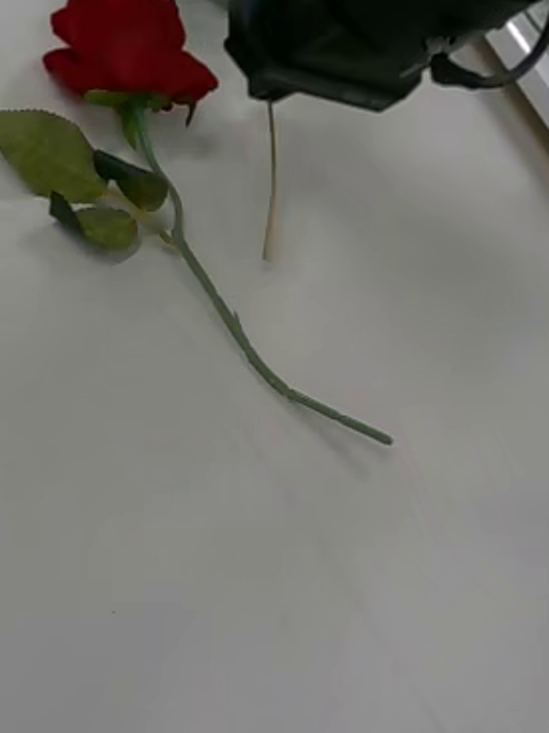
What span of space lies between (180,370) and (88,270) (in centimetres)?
7.2

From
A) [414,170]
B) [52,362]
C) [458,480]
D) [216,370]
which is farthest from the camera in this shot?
[414,170]

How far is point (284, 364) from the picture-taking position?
450mm

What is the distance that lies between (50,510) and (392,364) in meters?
0.23

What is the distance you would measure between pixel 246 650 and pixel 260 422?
11.4cm

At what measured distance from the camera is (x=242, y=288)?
0.46 metres

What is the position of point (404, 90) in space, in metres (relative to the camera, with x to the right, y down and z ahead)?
(0.071, -0.150, 0.418)

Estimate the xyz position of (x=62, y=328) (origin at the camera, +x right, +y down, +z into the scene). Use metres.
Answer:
(-0.107, -0.019, 0.391)

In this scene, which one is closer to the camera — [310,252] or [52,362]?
[52,362]

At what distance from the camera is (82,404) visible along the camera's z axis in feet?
1.26

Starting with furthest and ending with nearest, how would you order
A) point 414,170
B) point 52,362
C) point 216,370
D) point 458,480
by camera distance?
point 414,170 → point 458,480 → point 216,370 → point 52,362

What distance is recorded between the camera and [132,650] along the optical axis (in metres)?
0.36

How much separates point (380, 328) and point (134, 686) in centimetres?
25.3

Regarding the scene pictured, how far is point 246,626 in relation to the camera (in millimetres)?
385

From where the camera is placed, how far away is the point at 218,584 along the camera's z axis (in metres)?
0.39

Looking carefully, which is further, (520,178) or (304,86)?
(520,178)

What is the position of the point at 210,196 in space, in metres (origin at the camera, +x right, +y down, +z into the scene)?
(-0.039, -0.103, 0.468)

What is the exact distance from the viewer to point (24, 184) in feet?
1.34

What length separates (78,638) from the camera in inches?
13.63

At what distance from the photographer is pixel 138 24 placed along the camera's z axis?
407 millimetres

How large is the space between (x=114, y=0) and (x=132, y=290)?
0.516 ft

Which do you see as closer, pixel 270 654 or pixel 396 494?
pixel 270 654

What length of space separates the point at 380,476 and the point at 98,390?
0.554ft
